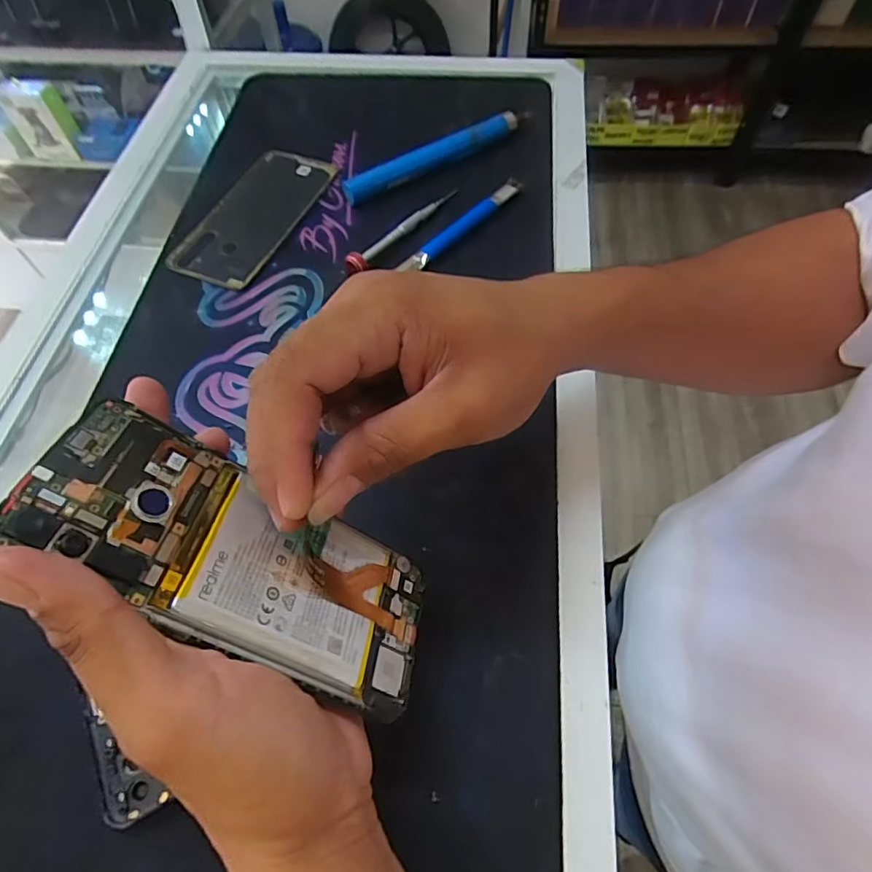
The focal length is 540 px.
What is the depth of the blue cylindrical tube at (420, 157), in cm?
46.0
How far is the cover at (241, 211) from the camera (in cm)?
44.2
